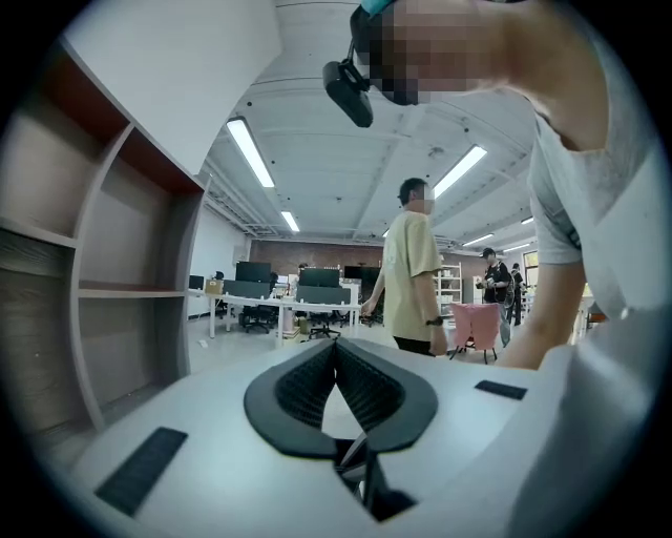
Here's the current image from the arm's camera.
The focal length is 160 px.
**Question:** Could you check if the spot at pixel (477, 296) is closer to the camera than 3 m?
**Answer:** No.

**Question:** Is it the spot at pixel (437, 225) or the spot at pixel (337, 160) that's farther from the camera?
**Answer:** The spot at pixel (437, 225) is more distant.

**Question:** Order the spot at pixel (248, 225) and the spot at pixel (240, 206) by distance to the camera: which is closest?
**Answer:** The spot at pixel (240, 206), I think.

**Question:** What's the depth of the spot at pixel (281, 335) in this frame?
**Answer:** Roughly 2.12 m from the viewpoint.

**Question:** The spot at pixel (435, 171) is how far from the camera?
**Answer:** Maybe 2.07 m.

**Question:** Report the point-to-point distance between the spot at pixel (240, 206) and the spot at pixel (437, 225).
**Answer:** The distance is about 4.87 m.

